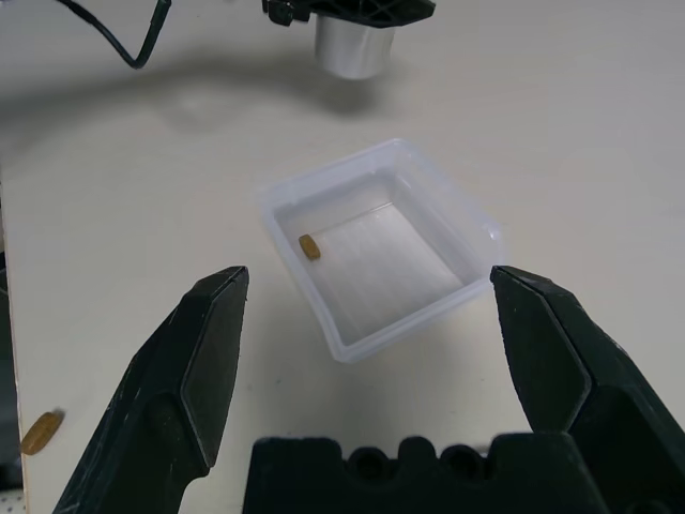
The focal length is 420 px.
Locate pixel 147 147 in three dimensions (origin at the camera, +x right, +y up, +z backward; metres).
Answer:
(-0.147, 0.086, -0.333)

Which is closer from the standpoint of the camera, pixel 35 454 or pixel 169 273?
pixel 35 454

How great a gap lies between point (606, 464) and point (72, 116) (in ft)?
1.396

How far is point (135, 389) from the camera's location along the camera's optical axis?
75 mm

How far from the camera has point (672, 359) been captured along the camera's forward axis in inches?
8.09

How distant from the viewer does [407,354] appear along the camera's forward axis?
0.719 ft

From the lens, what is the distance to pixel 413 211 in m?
0.279

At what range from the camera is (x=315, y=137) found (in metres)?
0.336

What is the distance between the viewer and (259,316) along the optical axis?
9.49 inches

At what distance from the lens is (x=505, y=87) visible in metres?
0.376

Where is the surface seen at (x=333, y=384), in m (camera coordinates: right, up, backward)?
(0.000, -0.065, -0.212)

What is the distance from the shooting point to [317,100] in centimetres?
36.9

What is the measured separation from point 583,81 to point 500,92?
0.078 metres

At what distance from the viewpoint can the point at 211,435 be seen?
88 mm

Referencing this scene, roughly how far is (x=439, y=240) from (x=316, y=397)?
0.121 meters

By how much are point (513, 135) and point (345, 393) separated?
0.246m

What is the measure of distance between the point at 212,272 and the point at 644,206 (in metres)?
0.282

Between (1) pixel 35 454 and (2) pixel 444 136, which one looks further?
(2) pixel 444 136

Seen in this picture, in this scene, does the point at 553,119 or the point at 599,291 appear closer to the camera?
the point at 599,291

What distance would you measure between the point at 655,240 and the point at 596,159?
81 millimetres

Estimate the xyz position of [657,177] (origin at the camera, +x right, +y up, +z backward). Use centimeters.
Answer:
(22.8, 5.4, -29.0)
